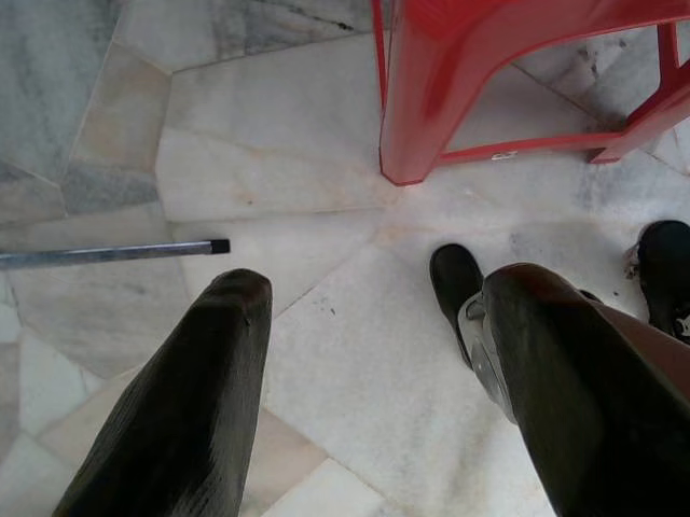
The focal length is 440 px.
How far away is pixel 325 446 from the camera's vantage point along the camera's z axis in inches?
27.11

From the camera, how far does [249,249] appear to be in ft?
2.23

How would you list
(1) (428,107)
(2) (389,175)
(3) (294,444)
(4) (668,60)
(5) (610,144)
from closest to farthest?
(1) (428,107), (4) (668,60), (5) (610,144), (2) (389,175), (3) (294,444)

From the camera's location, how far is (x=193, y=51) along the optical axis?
671mm

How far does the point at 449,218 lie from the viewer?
644 mm

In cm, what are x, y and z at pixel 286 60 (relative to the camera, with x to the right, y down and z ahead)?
(-9.5, -29.9, 65.2)

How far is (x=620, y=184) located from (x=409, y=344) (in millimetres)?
377

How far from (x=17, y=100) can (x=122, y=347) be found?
0.44 m

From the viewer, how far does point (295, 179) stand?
2.173ft

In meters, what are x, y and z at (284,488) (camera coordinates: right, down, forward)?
(-0.106, 0.364, 0.703)

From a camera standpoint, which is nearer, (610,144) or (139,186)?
(610,144)

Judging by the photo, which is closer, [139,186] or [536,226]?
[536,226]

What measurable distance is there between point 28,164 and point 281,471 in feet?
2.15

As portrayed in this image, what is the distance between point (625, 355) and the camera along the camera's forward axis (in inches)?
2.53

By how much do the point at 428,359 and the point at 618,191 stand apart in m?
0.36

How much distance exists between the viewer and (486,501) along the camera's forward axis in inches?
26.22

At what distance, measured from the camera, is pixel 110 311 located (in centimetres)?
72.0

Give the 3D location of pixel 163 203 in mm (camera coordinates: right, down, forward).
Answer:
(-295, -92, 693)

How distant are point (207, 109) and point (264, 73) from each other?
104 millimetres

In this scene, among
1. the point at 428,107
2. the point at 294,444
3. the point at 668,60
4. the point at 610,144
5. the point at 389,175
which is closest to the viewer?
the point at 428,107

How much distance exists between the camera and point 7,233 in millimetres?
740

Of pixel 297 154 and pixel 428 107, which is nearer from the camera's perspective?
pixel 428 107

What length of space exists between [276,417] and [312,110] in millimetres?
476
